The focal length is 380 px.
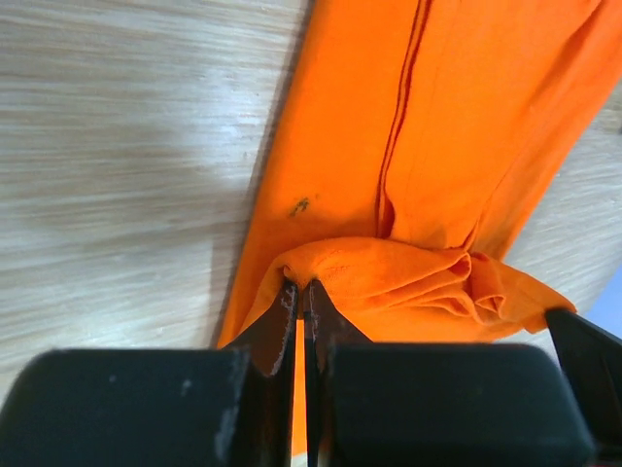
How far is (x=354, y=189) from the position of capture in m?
0.169

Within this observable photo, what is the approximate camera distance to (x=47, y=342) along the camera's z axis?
0.441 ft

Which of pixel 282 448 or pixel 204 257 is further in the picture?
pixel 204 257

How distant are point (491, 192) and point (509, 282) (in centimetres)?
5.8

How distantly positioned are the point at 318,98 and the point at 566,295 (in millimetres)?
466

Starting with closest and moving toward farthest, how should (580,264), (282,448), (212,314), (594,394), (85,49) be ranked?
(282,448)
(85,49)
(212,314)
(594,394)
(580,264)

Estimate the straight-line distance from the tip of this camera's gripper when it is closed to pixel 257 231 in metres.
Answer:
0.028

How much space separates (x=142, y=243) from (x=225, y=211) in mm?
32

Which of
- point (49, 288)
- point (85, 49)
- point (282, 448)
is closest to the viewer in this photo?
point (282, 448)

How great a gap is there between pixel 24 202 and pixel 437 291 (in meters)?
0.181

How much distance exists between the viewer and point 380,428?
0.030 m

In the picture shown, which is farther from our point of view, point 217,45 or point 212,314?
point 212,314

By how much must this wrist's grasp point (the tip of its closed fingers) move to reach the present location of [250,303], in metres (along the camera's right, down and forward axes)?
(-0.024, 0.012, 0.022)

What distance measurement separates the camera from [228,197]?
0.144m

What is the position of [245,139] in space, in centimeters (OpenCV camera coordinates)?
(-2.4, -3.4, 13.6)

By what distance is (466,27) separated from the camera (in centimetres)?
15.2

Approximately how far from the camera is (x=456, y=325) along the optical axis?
23.8 centimetres

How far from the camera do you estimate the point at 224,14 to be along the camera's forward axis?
0.367 feet

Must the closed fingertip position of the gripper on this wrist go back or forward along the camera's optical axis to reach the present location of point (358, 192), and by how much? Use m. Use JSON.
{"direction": "forward", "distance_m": 0.022}

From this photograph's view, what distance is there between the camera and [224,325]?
0.174 meters

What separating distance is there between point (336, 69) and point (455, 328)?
0.176m

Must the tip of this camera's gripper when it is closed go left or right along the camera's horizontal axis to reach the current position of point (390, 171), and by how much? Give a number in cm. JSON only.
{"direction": "right", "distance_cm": 3.9}

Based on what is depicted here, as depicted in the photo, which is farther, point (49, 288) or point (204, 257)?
point (204, 257)

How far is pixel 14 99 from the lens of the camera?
0.316 ft

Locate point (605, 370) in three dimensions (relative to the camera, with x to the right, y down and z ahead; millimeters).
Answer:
(173, 79, 222)

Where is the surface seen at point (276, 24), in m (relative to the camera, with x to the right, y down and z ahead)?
(-0.011, -0.067, 0.121)

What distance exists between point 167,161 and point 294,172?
0.047m
